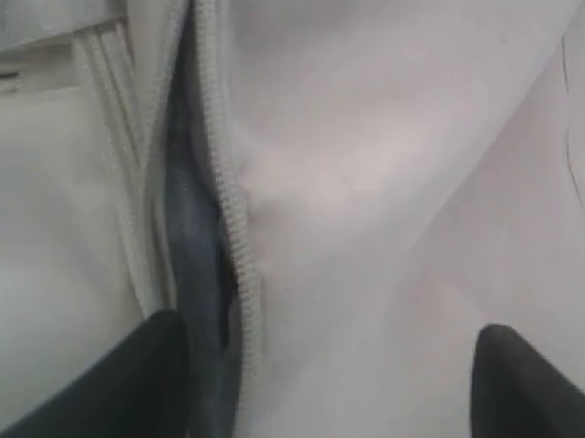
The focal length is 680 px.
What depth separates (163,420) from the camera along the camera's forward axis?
4.06 inches

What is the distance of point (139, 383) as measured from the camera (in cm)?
9.4

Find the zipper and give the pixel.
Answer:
[240,232]

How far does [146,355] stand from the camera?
100mm

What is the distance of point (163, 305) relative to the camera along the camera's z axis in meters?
0.134

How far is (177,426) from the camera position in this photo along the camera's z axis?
0.110 m

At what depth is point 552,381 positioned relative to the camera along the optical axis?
0.308 feet

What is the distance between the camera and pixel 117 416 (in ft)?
0.280
